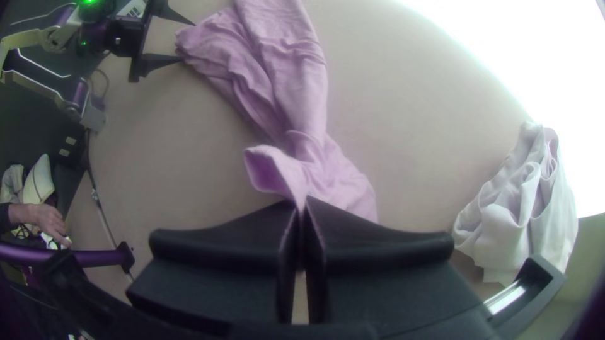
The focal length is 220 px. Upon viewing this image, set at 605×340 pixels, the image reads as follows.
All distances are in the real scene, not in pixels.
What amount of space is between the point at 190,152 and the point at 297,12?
0.305 m

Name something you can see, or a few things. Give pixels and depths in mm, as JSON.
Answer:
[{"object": "shirt", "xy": [293, 101], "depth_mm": 262}]

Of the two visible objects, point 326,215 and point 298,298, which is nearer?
point 326,215

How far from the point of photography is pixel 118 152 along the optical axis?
31.5 centimetres

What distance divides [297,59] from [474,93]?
30.2 centimetres

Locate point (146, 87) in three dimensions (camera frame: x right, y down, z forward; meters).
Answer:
(-0.325, -0.118, 0.352)

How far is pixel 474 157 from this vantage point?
246 mm

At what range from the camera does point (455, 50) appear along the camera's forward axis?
0.304 meters

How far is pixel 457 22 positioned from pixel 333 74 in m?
0.337

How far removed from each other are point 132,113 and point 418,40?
571 mm

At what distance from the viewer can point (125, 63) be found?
1.304ft

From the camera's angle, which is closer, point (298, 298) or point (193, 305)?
point (193, 305)

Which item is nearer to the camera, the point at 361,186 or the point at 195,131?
the point at 361,186

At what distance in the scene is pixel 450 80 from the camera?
287mm

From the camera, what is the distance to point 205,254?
0.036 meters

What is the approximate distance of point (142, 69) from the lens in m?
0.277

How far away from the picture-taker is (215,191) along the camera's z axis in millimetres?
273

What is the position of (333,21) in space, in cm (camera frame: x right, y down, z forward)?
(5.5, -22.1, 34.3)
